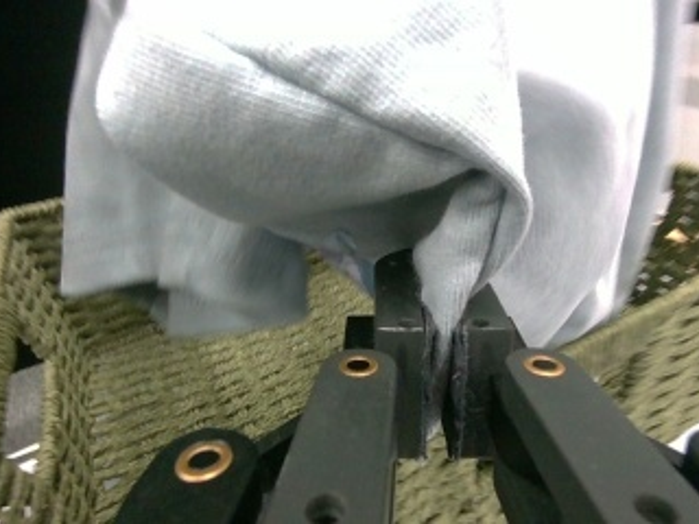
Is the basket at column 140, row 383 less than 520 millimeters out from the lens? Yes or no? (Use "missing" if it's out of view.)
yes
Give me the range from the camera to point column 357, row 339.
Point column 357, row 339 sits 89 millimeters from the camera.
